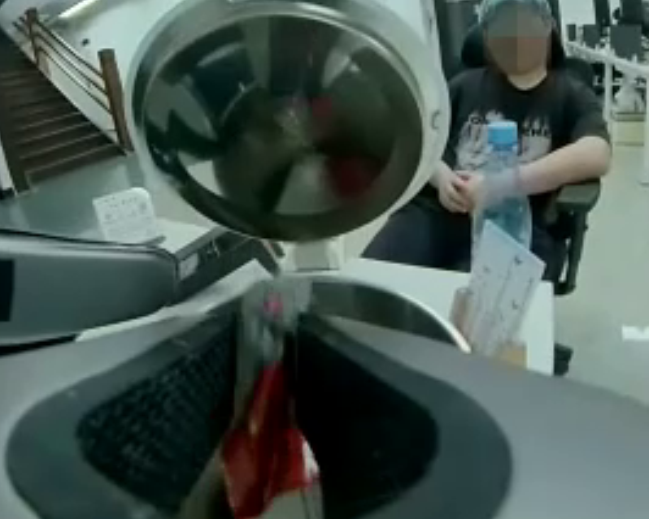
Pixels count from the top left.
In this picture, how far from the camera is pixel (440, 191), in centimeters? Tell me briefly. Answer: The scene depth at pixel (440, 191) is 100.2 cm.
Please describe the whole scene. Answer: A gripper holding something red and shiny points toward a round metal container on a white table. Behind the table, a person in a dark T-shirt sits in a chair near a clear bottle with a blue cap. A staircase with a wooden railing is in the background on the left.
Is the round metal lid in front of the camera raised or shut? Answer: The round metal lid is raised.
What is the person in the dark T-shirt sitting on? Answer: The person is sitting on a black chair with armrests.
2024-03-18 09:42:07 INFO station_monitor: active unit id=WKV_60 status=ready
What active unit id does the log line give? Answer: The active unit id is WKV_60.
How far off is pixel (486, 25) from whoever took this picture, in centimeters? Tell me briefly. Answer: The camera sees pixel (486, 25) at a depth of 88.1 cm.
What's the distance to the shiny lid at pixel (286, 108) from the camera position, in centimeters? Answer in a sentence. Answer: The scene depth at the shiny lid at pixel (286, 108) is 12.2 cm.
